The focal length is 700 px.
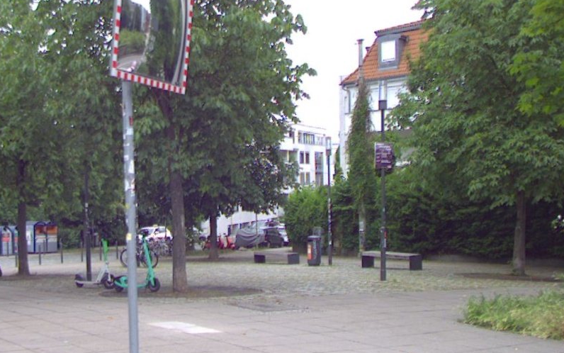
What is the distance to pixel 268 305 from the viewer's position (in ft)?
35.4

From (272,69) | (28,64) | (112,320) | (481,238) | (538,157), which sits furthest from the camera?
(481,238)

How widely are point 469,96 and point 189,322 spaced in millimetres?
14376

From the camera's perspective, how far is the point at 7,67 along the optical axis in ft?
41.2

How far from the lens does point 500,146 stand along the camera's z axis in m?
20.2

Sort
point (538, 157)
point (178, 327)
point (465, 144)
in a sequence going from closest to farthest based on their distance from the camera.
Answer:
point (178, 327) → point (538, 157) → point (465, 144)

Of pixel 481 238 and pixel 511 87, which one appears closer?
pixel 511 87

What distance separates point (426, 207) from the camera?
3000cm

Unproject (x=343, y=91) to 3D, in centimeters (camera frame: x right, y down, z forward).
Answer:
(400, -551, 5048)

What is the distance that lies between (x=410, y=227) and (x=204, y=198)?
8.79 meters

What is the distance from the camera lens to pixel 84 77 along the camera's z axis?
33.5 ft

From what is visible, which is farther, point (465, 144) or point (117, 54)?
point (465, 144)

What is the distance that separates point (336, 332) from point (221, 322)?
144 cm

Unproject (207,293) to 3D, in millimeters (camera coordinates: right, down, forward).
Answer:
(-1274, 1955, 12128)

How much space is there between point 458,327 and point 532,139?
1130 centimetres

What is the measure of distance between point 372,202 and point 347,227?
2.34m

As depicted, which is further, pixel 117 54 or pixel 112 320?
pixel 112 320

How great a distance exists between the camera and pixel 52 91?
39.9 ft

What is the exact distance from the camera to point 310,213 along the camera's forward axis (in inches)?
1442

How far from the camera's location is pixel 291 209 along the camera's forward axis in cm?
3896

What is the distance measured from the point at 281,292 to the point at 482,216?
690 inches

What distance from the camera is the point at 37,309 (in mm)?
9592

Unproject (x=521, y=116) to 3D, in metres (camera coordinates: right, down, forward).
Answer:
(6.21, -1.50, 20.76)
